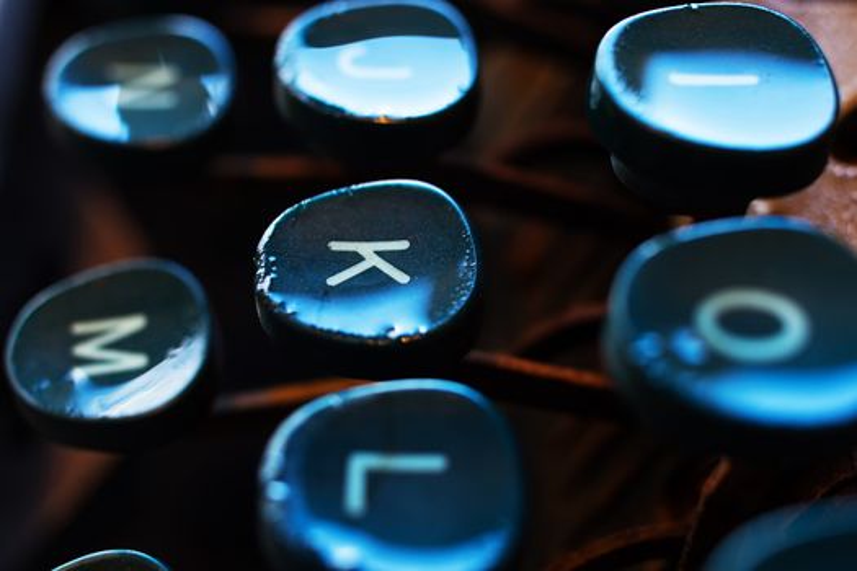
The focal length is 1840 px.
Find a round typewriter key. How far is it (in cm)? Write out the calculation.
Pixel: (371, 279)
Opposite edges: (257, 281), (477, 276)
Span in pixels = sqrt((477 - 257)**2 + (281 - 276)**2) = 220 px
Actual span ~ 1.4 cm
Distance from the camera = focal length * actual span / span in pixels = 1840 * 1.4 / 220 = 11.7 cm
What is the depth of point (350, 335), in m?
0.114
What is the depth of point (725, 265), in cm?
10.5
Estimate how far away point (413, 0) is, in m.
0.145
